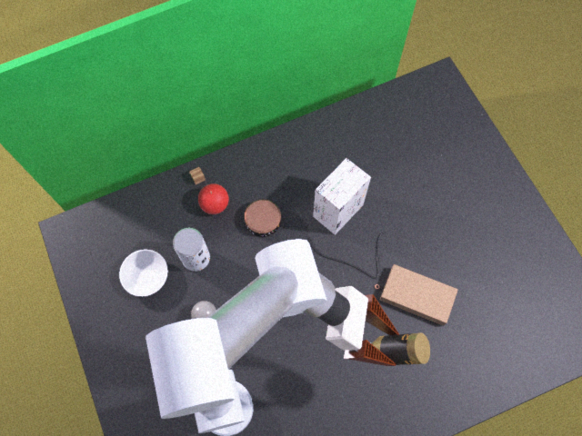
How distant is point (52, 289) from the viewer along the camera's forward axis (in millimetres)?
2030

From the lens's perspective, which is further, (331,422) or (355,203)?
(355,203)

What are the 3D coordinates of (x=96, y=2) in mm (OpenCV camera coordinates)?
(-794, -885, 2458)

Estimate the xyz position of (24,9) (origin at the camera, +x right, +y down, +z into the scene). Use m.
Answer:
(-1.096, -0.858, 2.449)

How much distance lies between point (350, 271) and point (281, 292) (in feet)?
1.917

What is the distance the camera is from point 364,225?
1.443m

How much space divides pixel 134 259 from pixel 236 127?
628 mm

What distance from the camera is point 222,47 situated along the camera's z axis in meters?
1.490

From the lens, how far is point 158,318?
1.365m

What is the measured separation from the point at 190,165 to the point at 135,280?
0.315 m

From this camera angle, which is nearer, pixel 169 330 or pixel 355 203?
pixel 169 330

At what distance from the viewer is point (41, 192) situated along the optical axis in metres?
2.158

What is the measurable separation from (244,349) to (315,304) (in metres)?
0.191

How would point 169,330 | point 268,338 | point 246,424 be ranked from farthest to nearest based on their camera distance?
1. point 268,338
2. point 246,424
3. point 169,330

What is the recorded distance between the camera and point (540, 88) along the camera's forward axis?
2295 mm

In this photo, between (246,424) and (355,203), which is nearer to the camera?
(246,424)

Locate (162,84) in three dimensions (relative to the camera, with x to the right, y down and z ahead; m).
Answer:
(-0.323, -0.334, 1.516)

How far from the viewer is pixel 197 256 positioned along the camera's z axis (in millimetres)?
1314

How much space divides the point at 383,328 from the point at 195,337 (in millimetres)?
494

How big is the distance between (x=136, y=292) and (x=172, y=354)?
737 mm

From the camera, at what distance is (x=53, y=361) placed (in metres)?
1.944

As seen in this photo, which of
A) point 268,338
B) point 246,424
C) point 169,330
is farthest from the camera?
point 268,338

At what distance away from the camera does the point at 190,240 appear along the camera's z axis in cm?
130.2
